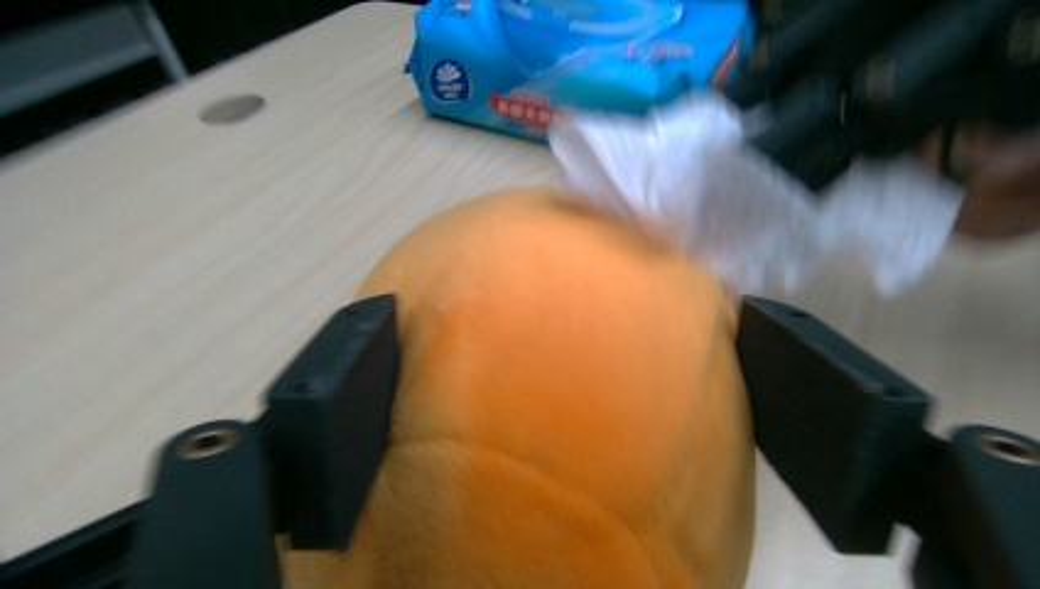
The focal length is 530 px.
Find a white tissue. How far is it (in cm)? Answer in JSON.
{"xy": [665, 168], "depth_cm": 10.6}
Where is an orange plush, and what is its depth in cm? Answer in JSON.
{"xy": [565, 479], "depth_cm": 7.2}
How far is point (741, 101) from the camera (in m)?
0.13
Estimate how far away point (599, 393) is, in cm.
7.7
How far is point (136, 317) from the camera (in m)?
0.26
